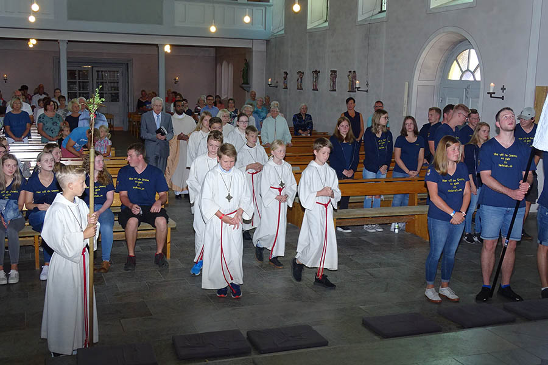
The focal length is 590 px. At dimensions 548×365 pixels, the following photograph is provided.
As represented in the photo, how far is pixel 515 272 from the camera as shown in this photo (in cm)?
729

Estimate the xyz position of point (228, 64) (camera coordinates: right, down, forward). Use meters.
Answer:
(-1.95, -5.05, 25.34)

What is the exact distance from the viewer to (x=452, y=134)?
8.71 metres

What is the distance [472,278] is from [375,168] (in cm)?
262

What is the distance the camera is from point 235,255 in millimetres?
6129

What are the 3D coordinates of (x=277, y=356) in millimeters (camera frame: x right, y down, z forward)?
(27, 1186, 4016)

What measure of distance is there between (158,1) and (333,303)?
15.5 meters

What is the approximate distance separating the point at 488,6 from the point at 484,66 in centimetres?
110

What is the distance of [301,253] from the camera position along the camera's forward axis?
6691 millimetres

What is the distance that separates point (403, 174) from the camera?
375 inches

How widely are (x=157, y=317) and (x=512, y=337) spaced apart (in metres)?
3.11

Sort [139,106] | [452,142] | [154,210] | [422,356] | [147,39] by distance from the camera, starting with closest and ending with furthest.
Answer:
[422,356] < [452,142] < [154,210] < [147,39] < [139,106]

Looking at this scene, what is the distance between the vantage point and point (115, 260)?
7480 millimetres

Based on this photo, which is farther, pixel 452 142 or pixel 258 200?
pixel 258 200

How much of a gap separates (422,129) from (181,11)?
11511 millimetres

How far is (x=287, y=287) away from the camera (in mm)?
6625

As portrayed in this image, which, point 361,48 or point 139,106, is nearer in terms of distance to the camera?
point 361,48

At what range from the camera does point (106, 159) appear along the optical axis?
32.5 ft

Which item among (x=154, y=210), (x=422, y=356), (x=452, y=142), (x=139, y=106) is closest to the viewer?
(x=422, y=356)

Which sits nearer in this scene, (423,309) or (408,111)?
(423,309)

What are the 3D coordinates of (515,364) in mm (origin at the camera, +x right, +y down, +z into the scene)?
(1593, 1203, 3898)

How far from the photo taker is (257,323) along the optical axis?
5.46 meters

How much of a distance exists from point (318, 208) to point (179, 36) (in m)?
14.9
